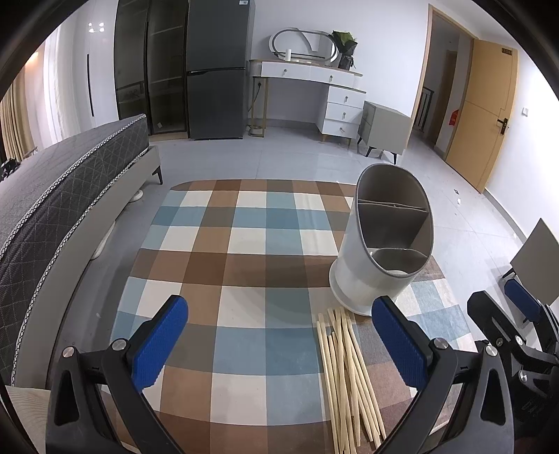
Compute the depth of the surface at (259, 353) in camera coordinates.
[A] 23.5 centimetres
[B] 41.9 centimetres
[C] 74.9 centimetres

A

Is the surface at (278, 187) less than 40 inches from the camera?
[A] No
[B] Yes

B

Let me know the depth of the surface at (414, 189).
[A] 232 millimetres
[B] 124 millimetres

A

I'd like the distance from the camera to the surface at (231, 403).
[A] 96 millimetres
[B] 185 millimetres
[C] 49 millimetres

B

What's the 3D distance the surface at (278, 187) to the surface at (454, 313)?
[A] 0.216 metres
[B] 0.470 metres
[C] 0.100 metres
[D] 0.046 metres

B

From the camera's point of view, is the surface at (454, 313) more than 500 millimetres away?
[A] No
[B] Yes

A

